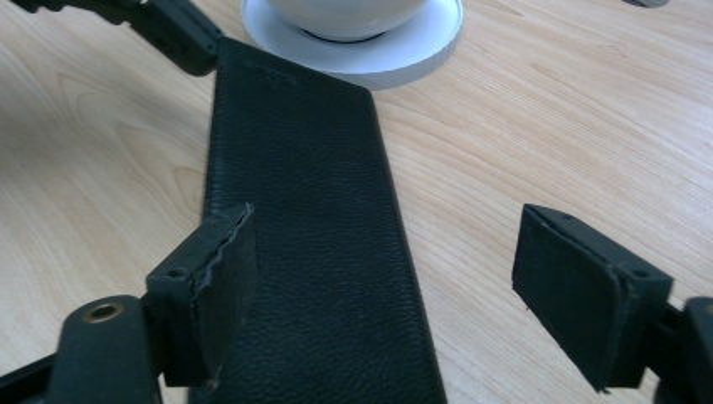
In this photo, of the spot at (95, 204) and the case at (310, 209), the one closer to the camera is the case at (310, 209).
